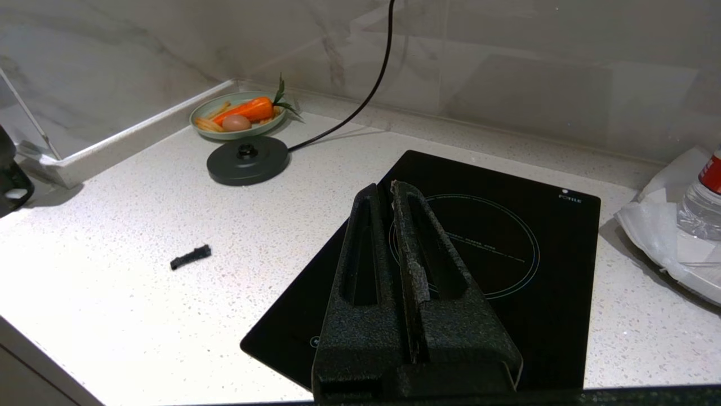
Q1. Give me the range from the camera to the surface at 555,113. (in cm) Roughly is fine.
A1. Close to 56 cm.

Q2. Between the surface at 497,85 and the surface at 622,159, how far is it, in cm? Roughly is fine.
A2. 22 cm

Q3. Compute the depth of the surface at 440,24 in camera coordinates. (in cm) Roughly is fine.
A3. The camera is 57 cm from the surface at 440,24.

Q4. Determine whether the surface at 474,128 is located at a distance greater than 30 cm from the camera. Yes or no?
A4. yes

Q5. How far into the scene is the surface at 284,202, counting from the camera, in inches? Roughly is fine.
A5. Estimated at 22 in.

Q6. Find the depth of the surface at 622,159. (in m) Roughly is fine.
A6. Approximately 0.55 m.

